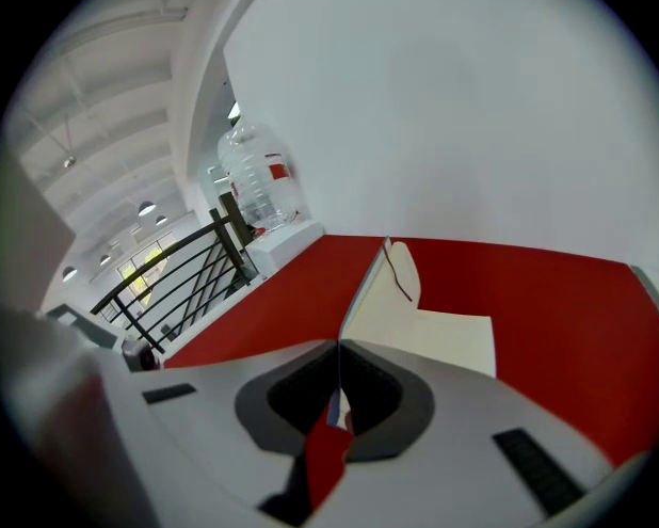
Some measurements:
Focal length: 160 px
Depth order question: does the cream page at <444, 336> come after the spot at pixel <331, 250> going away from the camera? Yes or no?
No.

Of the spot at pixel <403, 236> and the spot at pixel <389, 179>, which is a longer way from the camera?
spot at pixel <403, 236>

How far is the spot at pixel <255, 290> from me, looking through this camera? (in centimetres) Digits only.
51.9

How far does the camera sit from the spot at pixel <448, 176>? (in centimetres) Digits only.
32.7

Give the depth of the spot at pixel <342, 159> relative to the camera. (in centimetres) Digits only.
49.2

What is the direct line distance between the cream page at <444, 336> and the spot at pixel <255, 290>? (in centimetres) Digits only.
53.1

